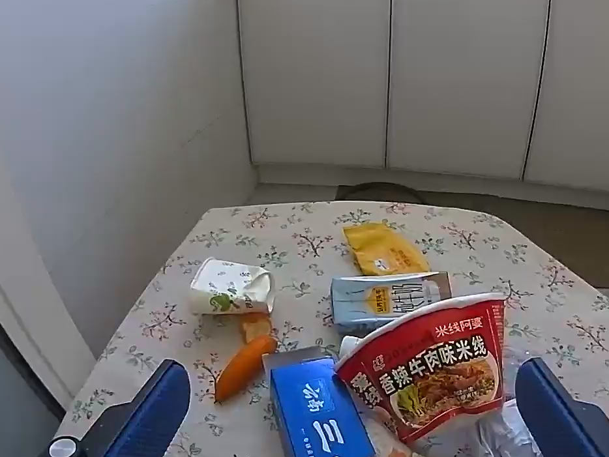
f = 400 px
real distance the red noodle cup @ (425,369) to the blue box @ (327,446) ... 4 inches
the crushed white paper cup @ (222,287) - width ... 3 inches
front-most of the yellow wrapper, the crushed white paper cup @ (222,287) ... The crushed white paper cup
